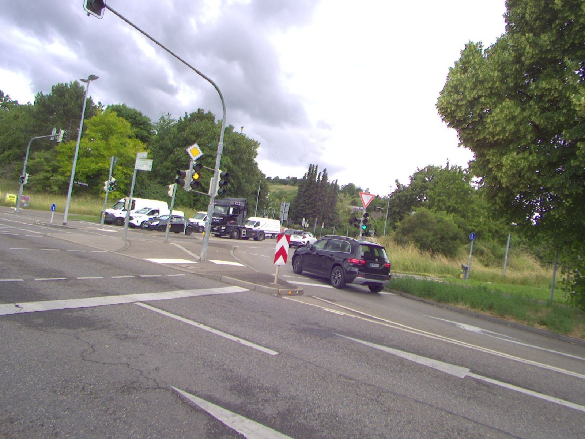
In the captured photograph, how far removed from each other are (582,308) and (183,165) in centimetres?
5359

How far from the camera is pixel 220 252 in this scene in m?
16.9

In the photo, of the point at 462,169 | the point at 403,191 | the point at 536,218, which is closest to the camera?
the point at 536,218

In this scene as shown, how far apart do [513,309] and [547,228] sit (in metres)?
2.88

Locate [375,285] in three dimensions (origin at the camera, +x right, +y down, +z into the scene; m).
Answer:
(2.60, 2.00, 11.12)

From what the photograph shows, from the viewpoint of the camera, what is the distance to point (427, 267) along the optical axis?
22758mm

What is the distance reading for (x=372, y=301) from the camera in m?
9.94

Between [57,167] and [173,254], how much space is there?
4128 cm

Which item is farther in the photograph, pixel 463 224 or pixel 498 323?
pixel 463 224

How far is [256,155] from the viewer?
214 feet

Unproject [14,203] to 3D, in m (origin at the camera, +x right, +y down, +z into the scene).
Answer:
(-24.99, -1.37, 33.43)

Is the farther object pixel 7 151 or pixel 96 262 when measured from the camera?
pixel 7 151

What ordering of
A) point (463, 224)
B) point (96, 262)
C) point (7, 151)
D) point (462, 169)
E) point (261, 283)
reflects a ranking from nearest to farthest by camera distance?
point (261, 283) < point (96, 262) < point (463, 224) < point (462, 169) < point (7, 151)

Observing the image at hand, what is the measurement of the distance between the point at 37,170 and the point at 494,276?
171 ft

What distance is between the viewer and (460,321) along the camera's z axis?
8835mm

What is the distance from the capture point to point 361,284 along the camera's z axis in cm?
1105

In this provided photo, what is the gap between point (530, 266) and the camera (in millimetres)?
27133

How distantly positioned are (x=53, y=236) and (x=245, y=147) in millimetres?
47535

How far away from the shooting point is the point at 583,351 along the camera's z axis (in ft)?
24.5

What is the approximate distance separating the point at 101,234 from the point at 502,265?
88.9ft

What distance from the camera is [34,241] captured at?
12310 millimetres

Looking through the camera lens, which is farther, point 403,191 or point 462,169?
point 403,191

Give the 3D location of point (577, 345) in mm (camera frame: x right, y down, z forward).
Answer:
(6575, 2809, 8033)
